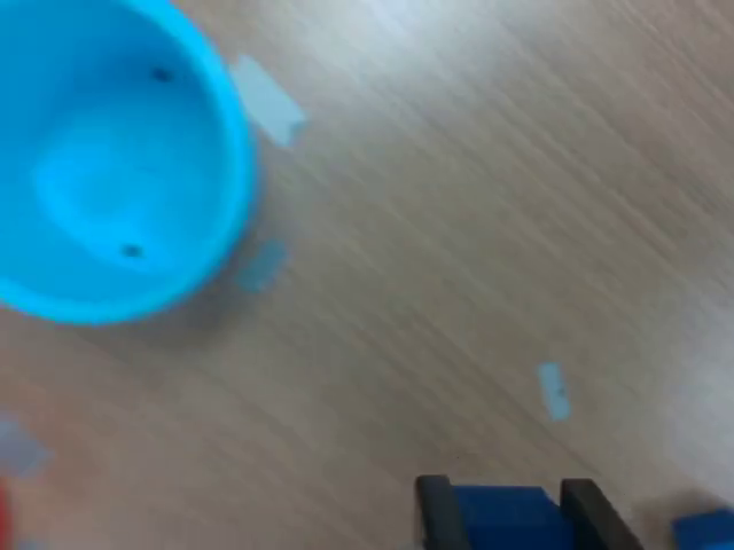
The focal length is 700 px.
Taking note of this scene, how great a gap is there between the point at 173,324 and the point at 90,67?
0.101 meters

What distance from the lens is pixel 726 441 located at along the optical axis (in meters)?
0.286

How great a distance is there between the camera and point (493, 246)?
0.905 ft

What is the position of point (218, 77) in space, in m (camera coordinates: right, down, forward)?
(-0.041, -0.055, 0.194)

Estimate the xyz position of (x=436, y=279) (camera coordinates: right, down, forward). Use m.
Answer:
(0.028, 0.001, 0.278)

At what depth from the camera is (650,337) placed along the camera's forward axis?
280mm

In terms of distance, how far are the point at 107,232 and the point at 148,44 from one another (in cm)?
7.4

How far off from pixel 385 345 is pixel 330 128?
88 millimetres

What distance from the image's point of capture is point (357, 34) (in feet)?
0.870

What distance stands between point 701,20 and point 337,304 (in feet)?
0.569

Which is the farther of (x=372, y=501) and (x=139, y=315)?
(x=372, y=501)

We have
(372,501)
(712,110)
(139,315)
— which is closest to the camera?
(139,315)

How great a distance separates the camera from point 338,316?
281 millimetres

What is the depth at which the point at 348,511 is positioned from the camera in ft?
0.962

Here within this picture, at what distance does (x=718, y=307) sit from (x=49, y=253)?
25.0 cm

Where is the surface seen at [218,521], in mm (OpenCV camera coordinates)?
(-62, 102, 295)

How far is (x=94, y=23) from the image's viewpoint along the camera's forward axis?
21.6 cm

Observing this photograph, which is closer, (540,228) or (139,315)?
(139,315)

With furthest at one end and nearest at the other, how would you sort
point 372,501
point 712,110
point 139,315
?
point 372,501
point 712,110
point 139,315

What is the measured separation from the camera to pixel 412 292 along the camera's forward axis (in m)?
0.279

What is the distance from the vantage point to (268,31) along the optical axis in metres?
0.265

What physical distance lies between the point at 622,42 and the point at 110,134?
19.5 centimetres
